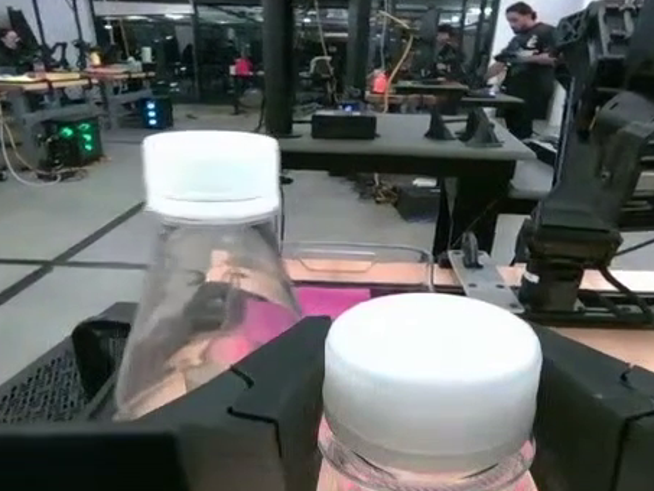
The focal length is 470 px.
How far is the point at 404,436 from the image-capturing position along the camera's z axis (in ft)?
0.246

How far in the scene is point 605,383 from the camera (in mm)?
62

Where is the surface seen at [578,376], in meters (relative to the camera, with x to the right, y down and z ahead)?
(0.036, 0.019, 0.065)

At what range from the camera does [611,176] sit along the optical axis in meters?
0.175

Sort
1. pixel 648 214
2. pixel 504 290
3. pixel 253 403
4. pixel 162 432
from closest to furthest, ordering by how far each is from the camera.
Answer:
pixel 162 432, pixel 253 403, pixel 648 214, pixel 504 290

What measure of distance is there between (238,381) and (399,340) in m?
0.029

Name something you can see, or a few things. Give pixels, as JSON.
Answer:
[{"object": "clear bottle", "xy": [432, 422]}]

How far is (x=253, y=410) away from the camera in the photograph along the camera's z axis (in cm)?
6.6

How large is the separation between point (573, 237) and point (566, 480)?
0.380 meters

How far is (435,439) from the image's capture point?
74 millimetres

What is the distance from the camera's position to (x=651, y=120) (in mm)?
176

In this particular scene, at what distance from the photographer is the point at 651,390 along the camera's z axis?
5.8 cm

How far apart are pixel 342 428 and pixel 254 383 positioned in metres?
0.019

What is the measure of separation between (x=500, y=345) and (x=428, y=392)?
17 millimetres

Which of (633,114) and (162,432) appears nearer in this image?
(162,432)

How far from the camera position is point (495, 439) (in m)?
0.075

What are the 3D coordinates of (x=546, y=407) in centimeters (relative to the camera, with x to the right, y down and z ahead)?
(3.7, 2.7, 7.6)

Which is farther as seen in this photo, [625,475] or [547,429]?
[547,429]
